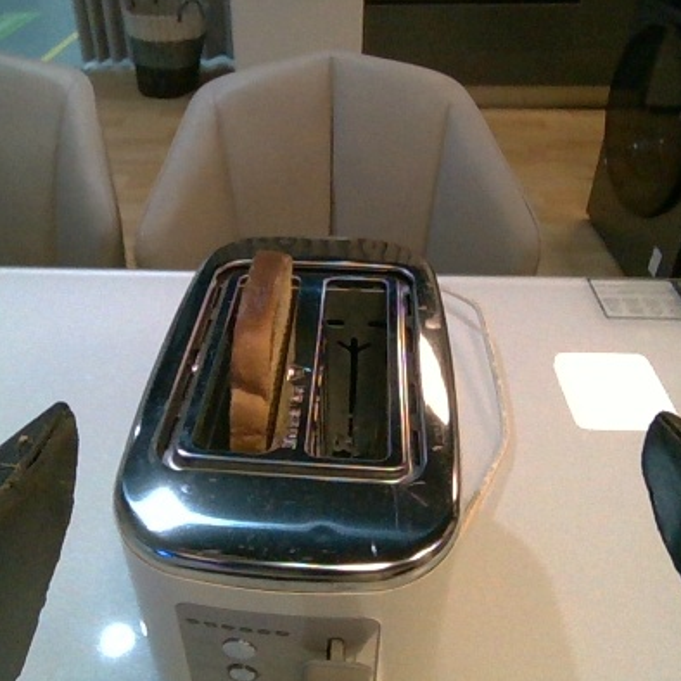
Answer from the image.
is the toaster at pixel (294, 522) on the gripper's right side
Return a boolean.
false
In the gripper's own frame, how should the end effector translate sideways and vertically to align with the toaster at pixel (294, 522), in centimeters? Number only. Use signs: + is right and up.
-1.1, -14.4
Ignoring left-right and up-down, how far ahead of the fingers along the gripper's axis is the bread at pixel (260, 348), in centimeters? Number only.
17.5
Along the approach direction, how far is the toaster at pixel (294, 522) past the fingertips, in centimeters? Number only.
10.6
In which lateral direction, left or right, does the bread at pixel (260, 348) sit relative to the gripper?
left
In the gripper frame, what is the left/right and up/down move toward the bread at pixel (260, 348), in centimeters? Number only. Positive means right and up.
-2.7, -11.1
